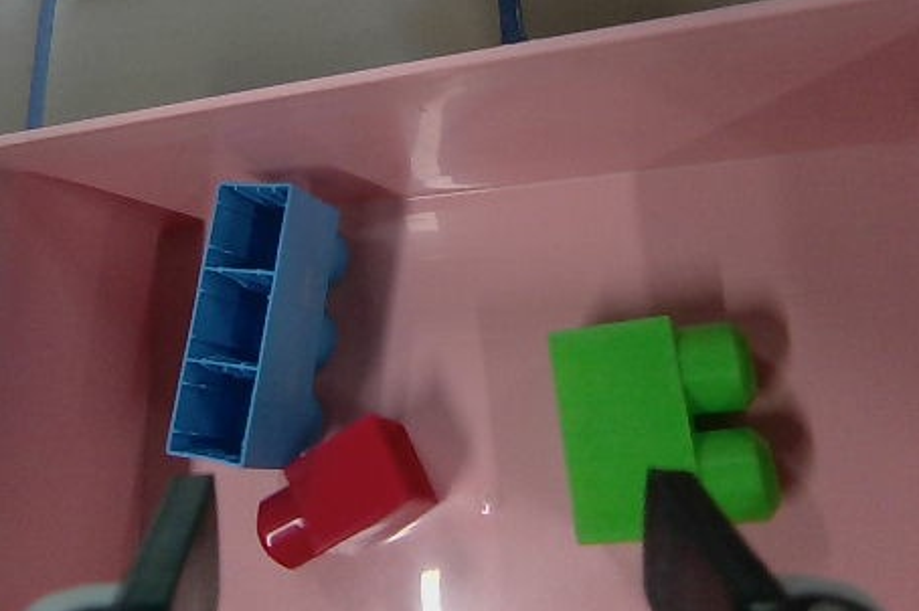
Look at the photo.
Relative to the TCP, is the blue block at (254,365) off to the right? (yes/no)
no
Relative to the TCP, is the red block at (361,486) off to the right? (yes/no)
no
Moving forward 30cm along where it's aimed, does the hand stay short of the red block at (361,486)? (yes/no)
no
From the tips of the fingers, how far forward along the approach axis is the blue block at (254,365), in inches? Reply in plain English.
The blue block at (254,365) lies ahead of the gripper tips, along the gripper axis, by 7.1in.
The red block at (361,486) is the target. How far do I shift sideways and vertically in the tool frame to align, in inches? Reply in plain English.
To center the red block at (361,486) on the tool axis, the gripper moves 0.4in to the left and 2.7in down.
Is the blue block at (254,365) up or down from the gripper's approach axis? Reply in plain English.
For pointing at the blue block at (254,365), the required vertical shift in gripper coordinates is down.
